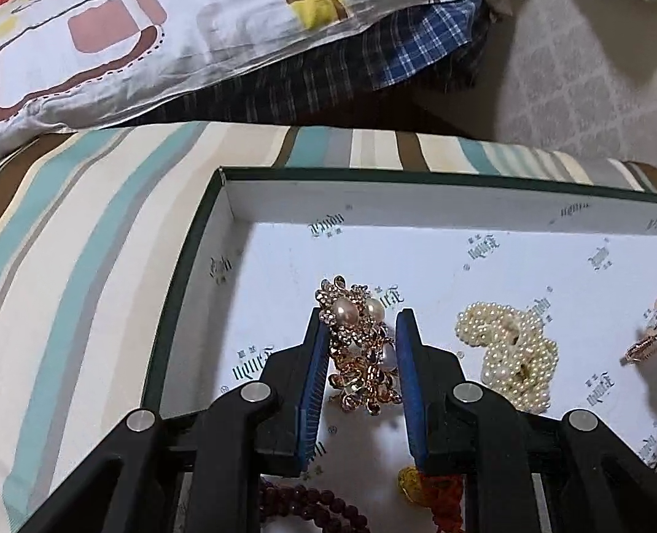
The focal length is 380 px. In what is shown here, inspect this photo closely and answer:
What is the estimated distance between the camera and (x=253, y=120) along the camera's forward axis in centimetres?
50.4

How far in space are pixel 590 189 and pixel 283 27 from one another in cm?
41.5

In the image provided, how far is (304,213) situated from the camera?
0.180 meters

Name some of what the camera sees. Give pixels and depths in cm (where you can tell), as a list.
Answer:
- shallow white-lined box (235, 225): 18.2 cm
- cream pearl strand (514, 351)
- red-orange knotted cord (441, 507)
- striped cushion (26, 292)

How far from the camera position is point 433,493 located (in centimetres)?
10.6

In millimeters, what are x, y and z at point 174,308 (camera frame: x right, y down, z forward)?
(-56, 16, 128)

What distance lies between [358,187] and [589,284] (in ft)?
0.422

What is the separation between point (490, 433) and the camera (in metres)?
0.066

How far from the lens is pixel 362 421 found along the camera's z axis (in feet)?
0.440

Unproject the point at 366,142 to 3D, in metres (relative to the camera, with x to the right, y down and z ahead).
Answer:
(0.026, -0.089, 0.260)

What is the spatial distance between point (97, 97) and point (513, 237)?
39.9 centimetres

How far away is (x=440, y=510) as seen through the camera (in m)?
0.101

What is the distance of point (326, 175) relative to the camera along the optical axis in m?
0.164

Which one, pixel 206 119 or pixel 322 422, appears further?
pixel 206 119

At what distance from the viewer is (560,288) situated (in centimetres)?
16.1

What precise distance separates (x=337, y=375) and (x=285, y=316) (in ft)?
0.116

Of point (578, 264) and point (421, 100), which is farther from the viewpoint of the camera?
point (421, 100)

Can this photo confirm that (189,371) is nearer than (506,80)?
Yes
